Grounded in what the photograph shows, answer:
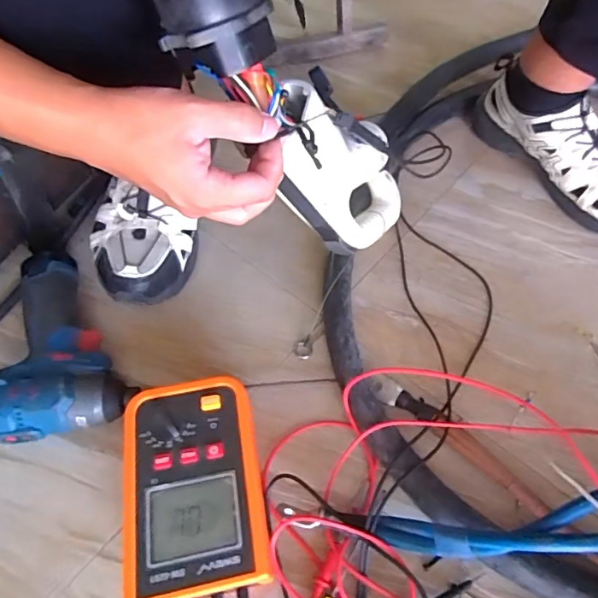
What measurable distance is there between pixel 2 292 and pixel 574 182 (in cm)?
66.7

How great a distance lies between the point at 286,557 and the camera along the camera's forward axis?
41.5cm

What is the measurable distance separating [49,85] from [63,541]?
356 mm

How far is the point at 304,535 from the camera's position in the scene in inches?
16.63

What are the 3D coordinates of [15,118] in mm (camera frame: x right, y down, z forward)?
(-165, -107, 309)

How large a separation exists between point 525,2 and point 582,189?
0.612 m

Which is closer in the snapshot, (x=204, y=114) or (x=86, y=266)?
(x=204, y=114)

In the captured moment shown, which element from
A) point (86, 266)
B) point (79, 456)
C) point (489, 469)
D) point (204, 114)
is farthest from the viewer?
point (86, 266)

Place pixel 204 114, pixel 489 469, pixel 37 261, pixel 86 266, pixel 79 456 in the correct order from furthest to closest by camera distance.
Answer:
pixel 86 266 > pixel 37 261 > pixel 79 456 > pixel 489 469 > pixel 204 114

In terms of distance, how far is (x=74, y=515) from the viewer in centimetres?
45.0

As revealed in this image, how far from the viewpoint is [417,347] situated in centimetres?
51.0

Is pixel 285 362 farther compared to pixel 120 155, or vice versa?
pixel 285 362

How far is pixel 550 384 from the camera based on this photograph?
0.483 metres

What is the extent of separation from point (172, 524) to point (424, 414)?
0.766 feet

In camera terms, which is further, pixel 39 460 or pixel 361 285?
pixel 361 285

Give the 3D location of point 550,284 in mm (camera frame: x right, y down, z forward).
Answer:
(297, -17, 564)

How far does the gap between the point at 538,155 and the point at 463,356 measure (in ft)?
0.948

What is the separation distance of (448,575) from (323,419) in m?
0.165

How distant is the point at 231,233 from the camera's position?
0.597 m

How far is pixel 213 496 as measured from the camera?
15.35 inches

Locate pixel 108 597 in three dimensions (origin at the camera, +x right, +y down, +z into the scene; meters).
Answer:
(-0.147, 0.234, 0.413)

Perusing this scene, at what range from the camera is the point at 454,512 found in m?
0.404

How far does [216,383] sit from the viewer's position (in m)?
0.437
